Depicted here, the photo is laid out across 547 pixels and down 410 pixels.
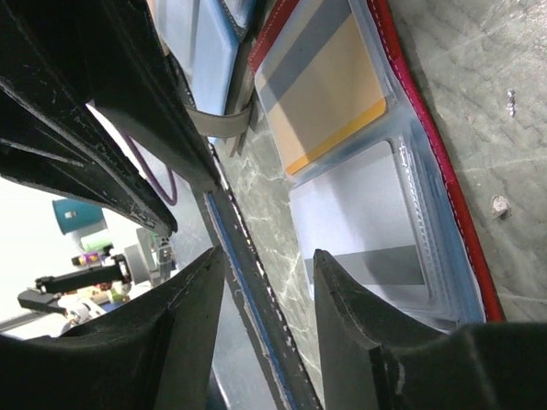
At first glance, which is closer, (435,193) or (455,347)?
(455,347)

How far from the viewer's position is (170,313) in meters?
0.085

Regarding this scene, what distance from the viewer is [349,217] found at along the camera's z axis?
0.159 meters

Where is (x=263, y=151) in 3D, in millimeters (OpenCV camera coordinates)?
(-6, -35, 260)

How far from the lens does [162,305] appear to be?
0.089 meters

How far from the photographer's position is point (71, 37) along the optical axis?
160 millimetres

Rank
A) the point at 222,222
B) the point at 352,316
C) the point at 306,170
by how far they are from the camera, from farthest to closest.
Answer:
the point at 222,222 > the point at 306,170 > the point at 352,316

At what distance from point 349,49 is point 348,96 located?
1.6 centimetres

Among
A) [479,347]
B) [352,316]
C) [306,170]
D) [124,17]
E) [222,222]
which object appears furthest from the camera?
[222,222]

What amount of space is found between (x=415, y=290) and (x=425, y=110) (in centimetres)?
5.9

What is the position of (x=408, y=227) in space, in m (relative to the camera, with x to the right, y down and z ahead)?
(0.044, 0.007, 0.130)

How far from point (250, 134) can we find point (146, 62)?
0.125 m

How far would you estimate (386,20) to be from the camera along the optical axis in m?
0.128

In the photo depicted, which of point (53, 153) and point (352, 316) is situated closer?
point (352, 316)

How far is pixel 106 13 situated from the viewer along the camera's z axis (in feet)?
0.466

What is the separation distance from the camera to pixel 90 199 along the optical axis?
16.5cm

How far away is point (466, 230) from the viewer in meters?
0.123

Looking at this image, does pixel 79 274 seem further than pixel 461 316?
Yes

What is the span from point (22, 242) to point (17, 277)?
0.227 metres

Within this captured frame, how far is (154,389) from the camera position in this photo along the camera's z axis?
0.068 meters

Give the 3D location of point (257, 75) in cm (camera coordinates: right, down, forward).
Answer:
(-0.8, -6.8, 21.1)

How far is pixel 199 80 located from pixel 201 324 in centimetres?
23.2

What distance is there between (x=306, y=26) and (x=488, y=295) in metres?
0.118
